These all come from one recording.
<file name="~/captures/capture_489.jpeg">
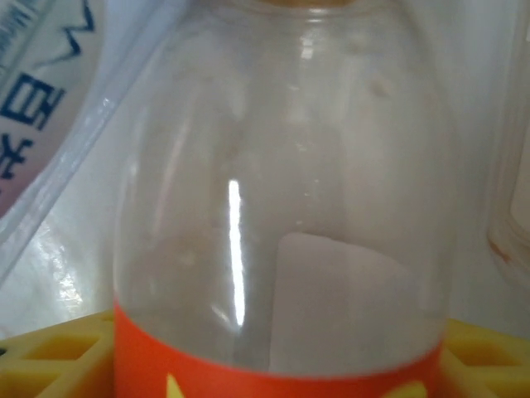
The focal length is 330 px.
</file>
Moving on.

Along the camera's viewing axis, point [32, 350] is 6.5 cm out.
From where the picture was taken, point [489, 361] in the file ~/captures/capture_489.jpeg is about 6.6 cm away.
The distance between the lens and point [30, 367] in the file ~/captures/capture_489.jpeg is 5.9 cm.
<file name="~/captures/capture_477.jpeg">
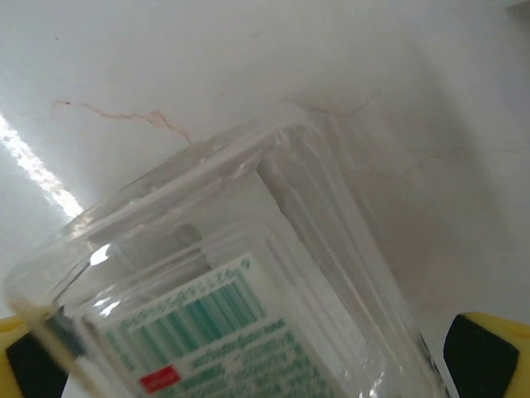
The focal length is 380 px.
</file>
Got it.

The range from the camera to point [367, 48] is 9.8 cm.
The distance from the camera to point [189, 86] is 10.0 cm.
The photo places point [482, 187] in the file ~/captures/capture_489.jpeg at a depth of 9.2 cm.
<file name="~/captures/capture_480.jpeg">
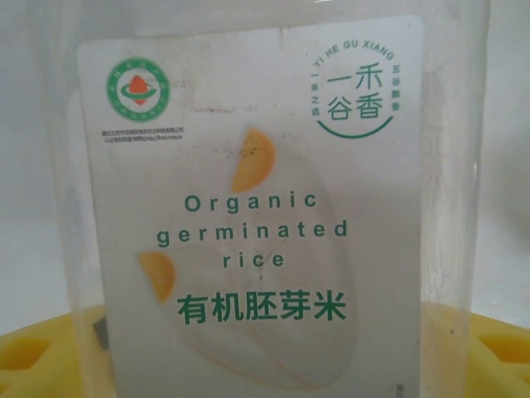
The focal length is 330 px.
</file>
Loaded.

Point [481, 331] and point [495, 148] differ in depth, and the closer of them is point [481, 331].
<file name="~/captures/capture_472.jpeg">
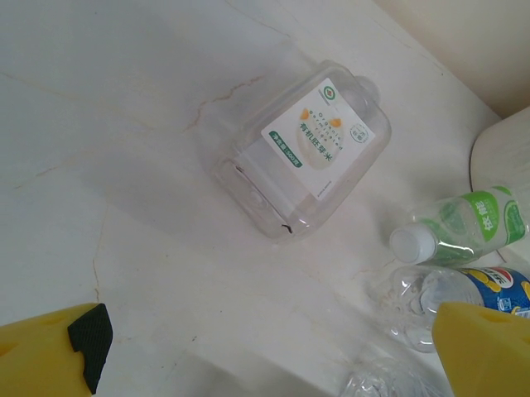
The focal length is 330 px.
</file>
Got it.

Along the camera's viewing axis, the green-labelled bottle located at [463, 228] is 26.8 cm out.
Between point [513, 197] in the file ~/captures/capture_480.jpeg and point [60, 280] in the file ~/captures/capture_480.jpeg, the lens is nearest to point [513, 197] in the file ~/captures/capture_480.jpeg.
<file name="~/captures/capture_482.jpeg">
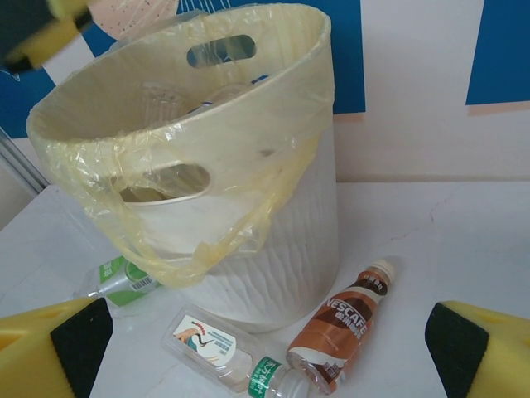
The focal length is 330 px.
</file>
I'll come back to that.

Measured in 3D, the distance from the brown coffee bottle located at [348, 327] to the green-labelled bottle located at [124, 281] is 30.4 cm.
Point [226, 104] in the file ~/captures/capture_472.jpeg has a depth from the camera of 26.5 cm.
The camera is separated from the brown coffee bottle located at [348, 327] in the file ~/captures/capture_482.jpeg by 32.3 cm.
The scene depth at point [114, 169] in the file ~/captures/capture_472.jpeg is 21.2 cm.
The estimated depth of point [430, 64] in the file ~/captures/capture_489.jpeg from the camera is 8.5 cm.
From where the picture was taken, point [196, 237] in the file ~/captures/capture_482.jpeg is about 24.7 cm away.
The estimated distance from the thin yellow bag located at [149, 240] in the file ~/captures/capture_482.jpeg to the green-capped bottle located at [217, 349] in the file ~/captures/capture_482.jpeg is 15.2 cm.
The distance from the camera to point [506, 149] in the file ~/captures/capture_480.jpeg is 12.1 cm.
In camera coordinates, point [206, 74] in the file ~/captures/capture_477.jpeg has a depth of 9.9 cm.
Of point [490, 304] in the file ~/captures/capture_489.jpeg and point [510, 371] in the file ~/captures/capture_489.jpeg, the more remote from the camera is point [490, 304] in the file ~/captures/capture_489.jpeg.
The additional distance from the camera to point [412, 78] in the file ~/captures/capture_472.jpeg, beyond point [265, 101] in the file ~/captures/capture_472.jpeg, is 11.0 cm.
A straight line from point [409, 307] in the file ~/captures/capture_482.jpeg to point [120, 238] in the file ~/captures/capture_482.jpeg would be 31.8 cm long.
